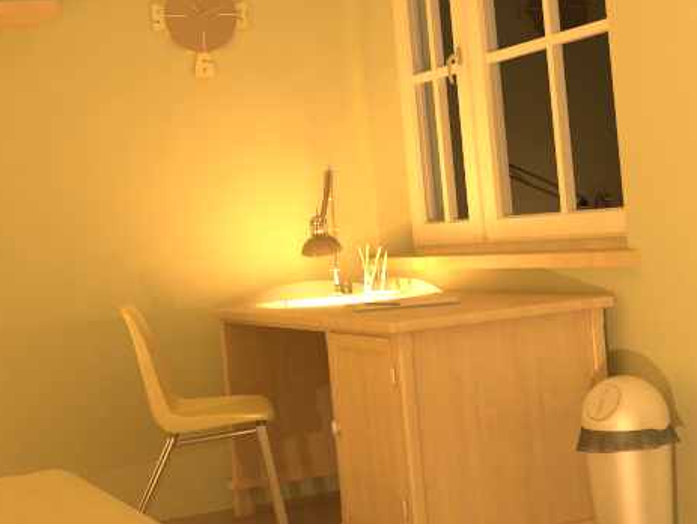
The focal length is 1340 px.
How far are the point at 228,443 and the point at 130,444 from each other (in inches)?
14.2

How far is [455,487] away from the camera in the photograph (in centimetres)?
350

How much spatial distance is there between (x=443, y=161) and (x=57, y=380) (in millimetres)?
1549

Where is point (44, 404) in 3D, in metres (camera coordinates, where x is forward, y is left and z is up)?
(4.50, 1.03, -0.48)

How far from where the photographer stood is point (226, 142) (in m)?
4.78

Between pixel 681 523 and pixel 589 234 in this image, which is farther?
pixel 589 234

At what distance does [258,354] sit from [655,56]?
6.01 ft

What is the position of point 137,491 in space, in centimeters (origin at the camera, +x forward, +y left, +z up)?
(463, 73, -80)

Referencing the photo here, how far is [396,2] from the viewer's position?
4946 millimetres

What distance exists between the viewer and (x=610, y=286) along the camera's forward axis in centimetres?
373

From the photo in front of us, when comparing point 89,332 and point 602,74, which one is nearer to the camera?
point 602,74

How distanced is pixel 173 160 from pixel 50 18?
680 mm

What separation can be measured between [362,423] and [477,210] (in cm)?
117

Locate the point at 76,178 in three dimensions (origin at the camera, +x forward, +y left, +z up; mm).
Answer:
(4551, 939, 288)

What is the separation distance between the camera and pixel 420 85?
490 centimetres

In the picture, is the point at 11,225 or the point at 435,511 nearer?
the point at 435,511

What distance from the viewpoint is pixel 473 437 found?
353 centimetres

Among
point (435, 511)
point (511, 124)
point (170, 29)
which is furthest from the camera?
point (170, 29)

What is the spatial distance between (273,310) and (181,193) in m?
0.70

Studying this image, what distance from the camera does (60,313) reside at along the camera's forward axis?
4.52 m

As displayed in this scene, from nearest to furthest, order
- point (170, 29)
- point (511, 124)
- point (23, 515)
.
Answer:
point (23, 515) → point (511, 124) → point (170, 29)

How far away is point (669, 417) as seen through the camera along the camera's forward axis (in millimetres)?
3373

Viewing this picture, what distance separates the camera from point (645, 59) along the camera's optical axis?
11.5 feet
